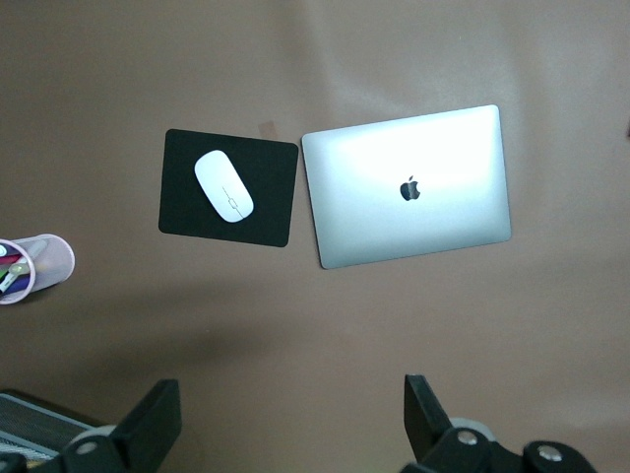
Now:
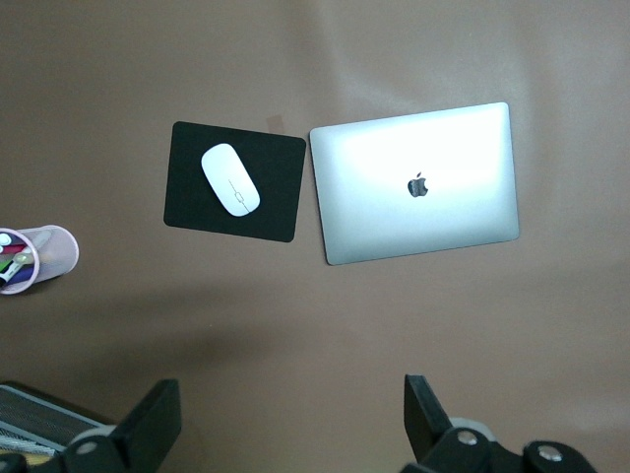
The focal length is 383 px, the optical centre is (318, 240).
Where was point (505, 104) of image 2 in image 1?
[495, 107]
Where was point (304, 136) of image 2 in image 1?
[297, 141]
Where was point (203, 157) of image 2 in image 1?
[196, 164]
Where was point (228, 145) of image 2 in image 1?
[221, 151]
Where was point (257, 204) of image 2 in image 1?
[251, 210]
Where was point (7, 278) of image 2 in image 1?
[3, 288]
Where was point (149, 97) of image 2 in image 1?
[141, 105]
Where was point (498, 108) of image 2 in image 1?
[488, 111]
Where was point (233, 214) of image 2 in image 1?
[227, 220]
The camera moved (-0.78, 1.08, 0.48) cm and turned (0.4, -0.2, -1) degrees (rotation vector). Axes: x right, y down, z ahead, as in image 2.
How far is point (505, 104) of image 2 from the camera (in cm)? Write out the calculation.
In image 1: (495, 107)
Lens distortion: small
Corrected for the turn = (495, 107) rotated by (-0.4, 0.2, 1) degrees = (498, 113)
Shift in y = 113 - 104 = 9 px, too small to triangulate
Depth by eye ≈ 57.2 cm
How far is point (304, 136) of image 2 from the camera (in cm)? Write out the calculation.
In image 1: (297, 141)
Lens distortion: small
Corrected for the turn = (297, 141) rotated by (-0.4, 0.2, 1) degrees = (300, 144)
Shift in y = 144 - 136 = 8 px, too small to triangulate
Depth by eye ≈ 58.3 cm
